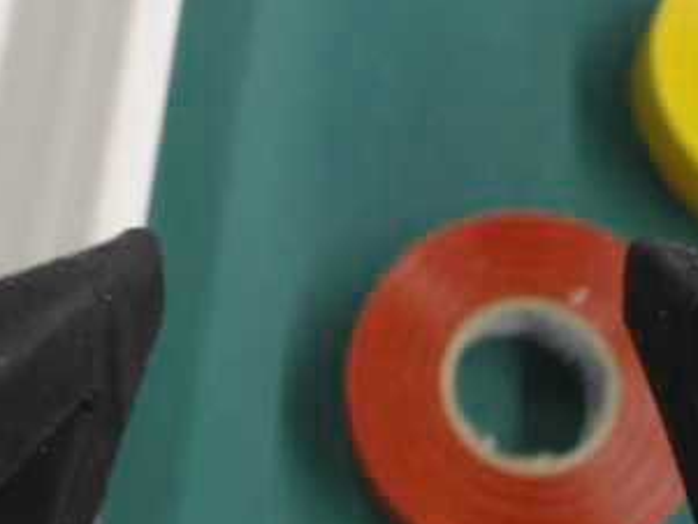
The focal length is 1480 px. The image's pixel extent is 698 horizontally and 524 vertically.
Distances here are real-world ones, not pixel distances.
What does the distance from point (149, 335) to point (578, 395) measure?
0.168 m

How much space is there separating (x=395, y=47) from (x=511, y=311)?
74mm

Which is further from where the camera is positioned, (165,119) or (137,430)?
(165,119)

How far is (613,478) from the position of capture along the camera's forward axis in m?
0.291

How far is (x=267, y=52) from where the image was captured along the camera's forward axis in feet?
1.094

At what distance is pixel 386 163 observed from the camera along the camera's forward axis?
327 mm

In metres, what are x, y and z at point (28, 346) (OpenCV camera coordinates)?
(-0.028, 0.007, 0.128)

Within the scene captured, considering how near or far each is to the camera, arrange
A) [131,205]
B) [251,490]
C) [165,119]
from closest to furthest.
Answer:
1. [131,205]
2. [251,490]
3. [165,119]

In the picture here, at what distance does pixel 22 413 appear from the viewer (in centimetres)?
12.7

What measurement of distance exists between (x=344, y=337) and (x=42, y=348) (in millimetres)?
184

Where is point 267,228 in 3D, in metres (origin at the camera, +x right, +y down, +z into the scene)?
(-0.018, -0.007, 0.319)

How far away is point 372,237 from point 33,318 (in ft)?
0.634

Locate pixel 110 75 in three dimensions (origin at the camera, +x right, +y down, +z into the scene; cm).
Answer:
(-4.6, -3.6, 28.4)

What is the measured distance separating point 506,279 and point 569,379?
2.9 centimetres

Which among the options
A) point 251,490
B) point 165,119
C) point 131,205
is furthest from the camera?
point 165,119

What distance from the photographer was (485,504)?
0.941 ft

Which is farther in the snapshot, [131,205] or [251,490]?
[251,490]

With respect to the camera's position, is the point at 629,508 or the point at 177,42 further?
the point at 177,42

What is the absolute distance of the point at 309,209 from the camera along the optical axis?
0.322 meters

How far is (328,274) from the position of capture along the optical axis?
1.040ft

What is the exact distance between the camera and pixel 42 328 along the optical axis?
131 mm

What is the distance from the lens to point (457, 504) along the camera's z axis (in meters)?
0.286

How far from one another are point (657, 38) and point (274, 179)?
90 mm
